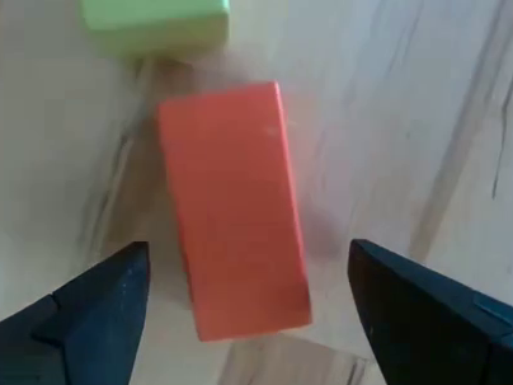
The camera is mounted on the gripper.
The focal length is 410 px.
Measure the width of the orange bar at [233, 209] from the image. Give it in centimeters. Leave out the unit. 3
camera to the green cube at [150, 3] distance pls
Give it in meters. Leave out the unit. 0.08
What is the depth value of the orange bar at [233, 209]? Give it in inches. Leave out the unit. 4
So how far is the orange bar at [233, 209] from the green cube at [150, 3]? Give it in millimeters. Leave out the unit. 48
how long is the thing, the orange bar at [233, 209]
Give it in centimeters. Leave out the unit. 6
